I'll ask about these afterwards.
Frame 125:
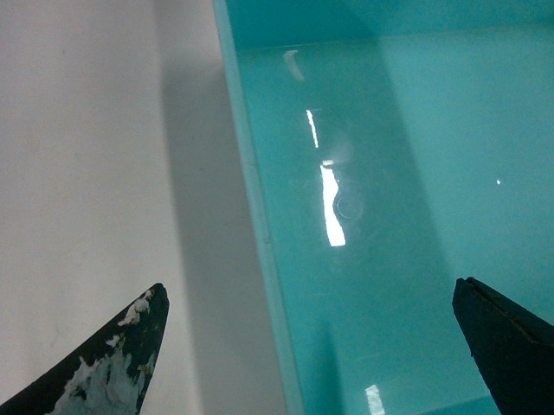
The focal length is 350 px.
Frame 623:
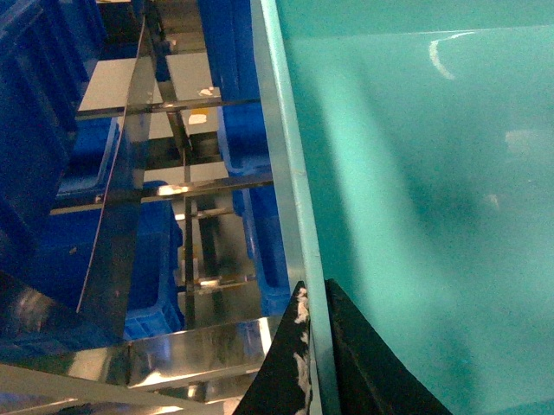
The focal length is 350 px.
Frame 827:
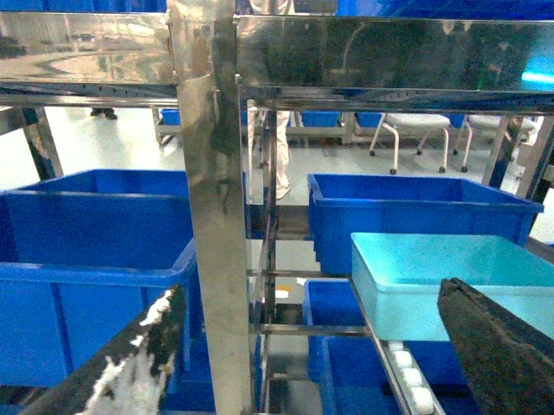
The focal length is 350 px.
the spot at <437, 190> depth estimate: 41 in
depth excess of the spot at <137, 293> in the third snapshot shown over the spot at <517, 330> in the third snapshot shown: 12 in
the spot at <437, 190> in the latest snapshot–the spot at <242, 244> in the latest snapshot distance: 36 in
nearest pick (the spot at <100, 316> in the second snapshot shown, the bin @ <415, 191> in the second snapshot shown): The bin @ <415, 191> in the second snapshot shown
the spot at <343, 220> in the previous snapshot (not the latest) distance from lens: 7 in
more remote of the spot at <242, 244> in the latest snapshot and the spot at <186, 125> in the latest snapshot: The spot at <242, 244> in the latest snapshot
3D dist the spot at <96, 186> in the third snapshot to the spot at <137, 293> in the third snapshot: 30 in
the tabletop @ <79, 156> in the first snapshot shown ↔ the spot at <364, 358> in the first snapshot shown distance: 7 in
